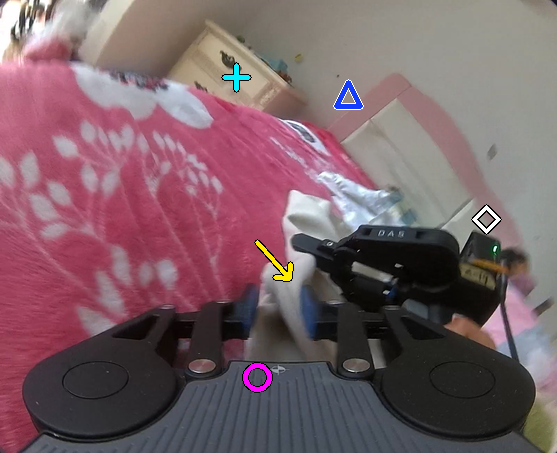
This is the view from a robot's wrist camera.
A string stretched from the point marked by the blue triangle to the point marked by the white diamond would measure 975 millimetres.
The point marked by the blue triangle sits 1181 millimetres from the camera.
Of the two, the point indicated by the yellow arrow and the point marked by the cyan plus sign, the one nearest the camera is the point indicated by the yellow arrow.
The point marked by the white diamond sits 1037 millimetres from the camera.
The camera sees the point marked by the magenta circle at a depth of 56 millimetres.
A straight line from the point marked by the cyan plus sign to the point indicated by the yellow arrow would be 1020 millimetres long.
